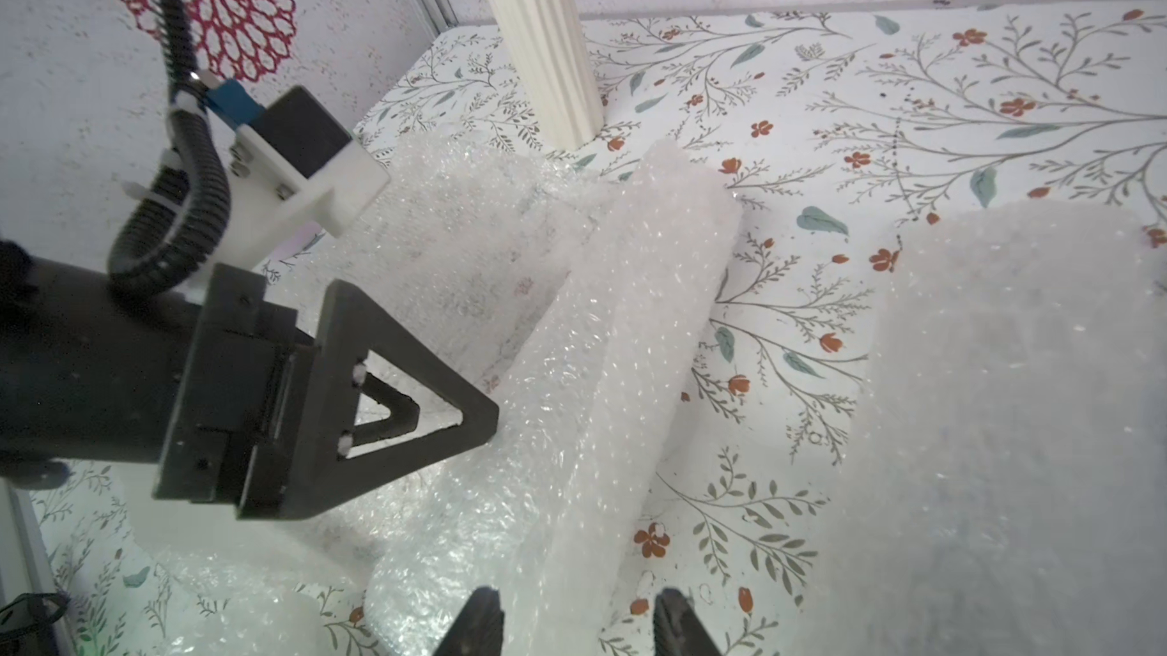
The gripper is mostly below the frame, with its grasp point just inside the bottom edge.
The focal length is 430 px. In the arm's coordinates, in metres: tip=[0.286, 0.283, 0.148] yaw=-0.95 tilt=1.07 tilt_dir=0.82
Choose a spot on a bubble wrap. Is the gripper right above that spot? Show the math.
Bubble wrap: at (996, 632)
Where the gripper would land: (672, 643)
Error right in the picture ≈ 0.095 m
Error up in the picture ≈ -0.001 m
Picture right, in the arm's axes = (cos(yaw), sin(yaw)) = (cos(-0.95), sin(-0.95)) = (0.582, -0.813)
Picture up, in the arm's axes = (-sin(yaw), cos(yaw)) = (0.813, 0.582)
Move = error right × picture right + error up × picture up = 0.095 × (0.582, -0.813) + (-0.001) × (0.813, 0.582) = (0.054, -0.078) m
Target = tip + move = (0.286, 0.283) + (0.054, -0.078) = (0.340, 0.205) m
Distance to move = √(0.054² + (-0.078)²) = 0.095 m
Lined up (within 0.02 m)? 0.095 ≥ 0.02, so no
